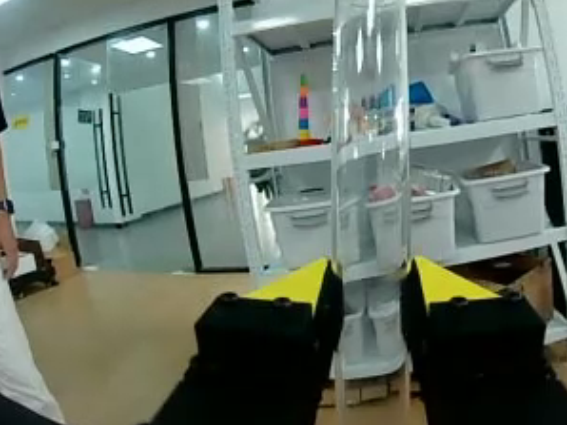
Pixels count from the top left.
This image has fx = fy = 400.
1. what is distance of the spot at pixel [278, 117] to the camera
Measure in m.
1.80 meters
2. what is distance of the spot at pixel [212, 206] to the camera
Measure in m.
3.51 meters
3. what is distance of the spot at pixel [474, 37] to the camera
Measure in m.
1.51 meters
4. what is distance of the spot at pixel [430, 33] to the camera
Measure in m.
1.57 meters
